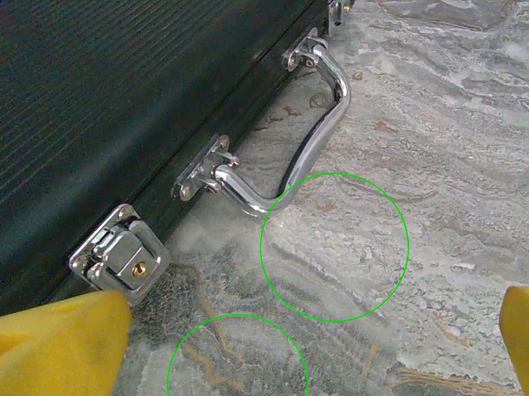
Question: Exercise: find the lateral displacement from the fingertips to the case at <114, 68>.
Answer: left: 8.1 cm

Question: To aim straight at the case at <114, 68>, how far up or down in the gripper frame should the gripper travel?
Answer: up: 4.5 cm

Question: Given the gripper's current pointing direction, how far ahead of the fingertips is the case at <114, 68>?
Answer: 8.4 cm

